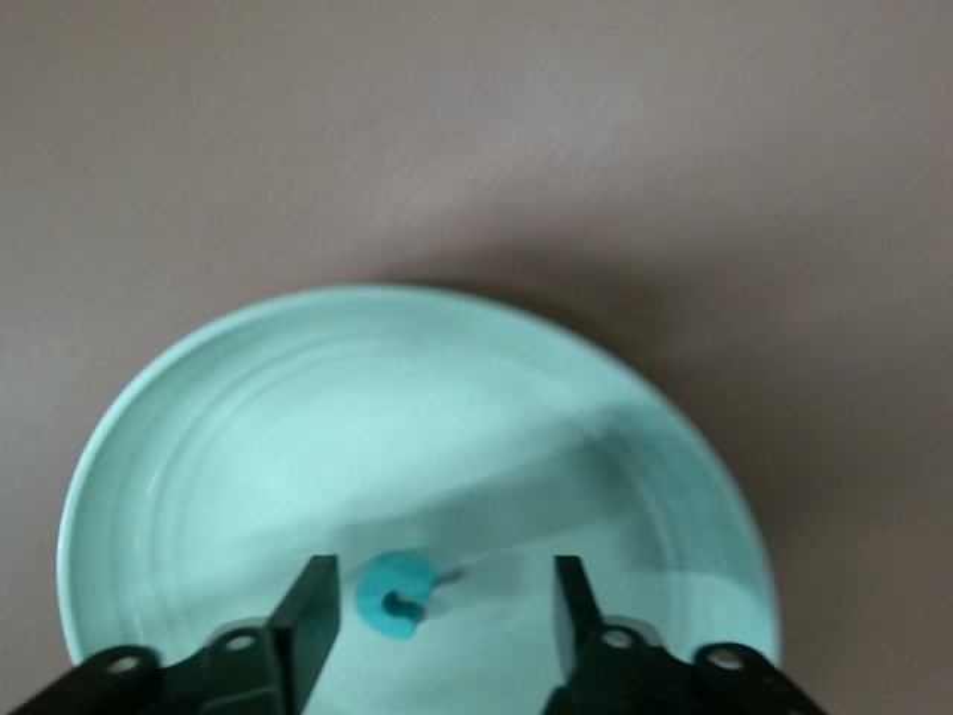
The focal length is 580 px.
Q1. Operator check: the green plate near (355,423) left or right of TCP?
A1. In the photo, the green plate is found to the left of the gripper.

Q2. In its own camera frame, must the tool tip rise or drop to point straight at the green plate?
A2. To aim directly at the green plate, the end effector must shift, in its own camera frame, up.

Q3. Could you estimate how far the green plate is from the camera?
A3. The picture puts the green plate at a depth of 0.159 m.

